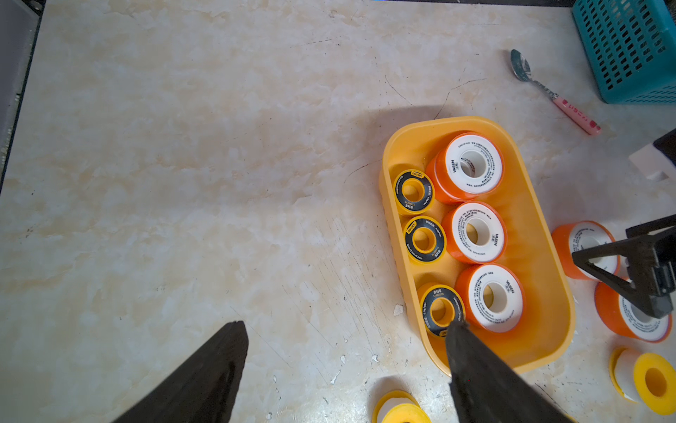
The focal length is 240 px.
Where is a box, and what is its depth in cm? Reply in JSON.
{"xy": [541, 233], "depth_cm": 24.8}
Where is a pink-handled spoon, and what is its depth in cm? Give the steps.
Pixel: (549, 91)
Endpoints: (510, 57), (593, 134)
Apparent span = √((593 − 510)² + (134 − 57)²) = 113 px
True span ≈ 16.3 cm
Distance = focal length × true span / apparent span = 240 × 16.3 / 113 = 34.6 cm
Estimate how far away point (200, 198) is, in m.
0.281
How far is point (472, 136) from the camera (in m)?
0.273
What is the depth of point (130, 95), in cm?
30.3
